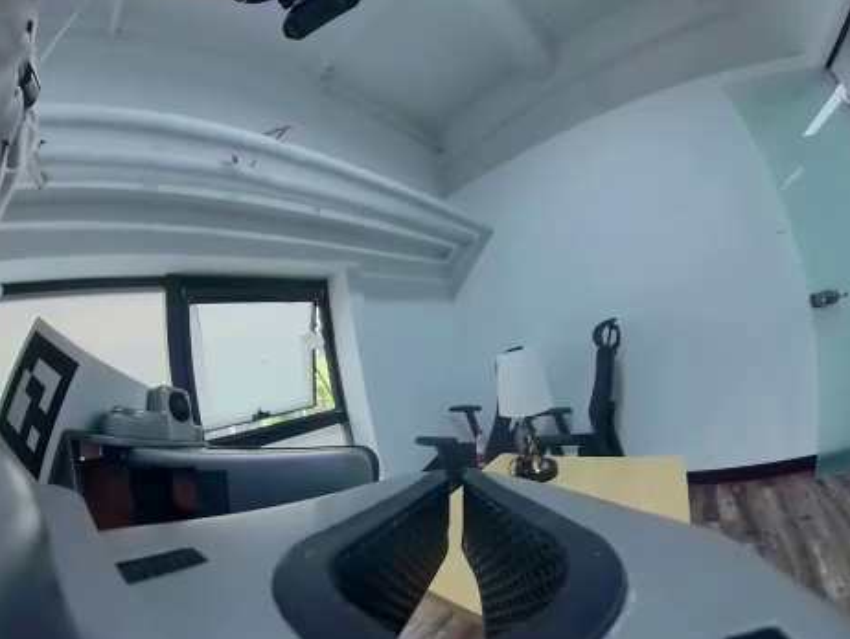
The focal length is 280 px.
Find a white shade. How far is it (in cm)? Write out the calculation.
Location: (523, 395)
Edge pixels: (512, 351), (528, 416)
Size in pixels = sqrt((528 - 512)**2 + (416 - 351)**2) = 67 px
Actual size ~ 18.2 cm
Depth = focal length * actual size / size in pixels = 280 * 18.2 / 67 = 76.1 cm
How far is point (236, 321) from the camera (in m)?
1.410
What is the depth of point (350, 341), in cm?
162.4
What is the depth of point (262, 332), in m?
1.530
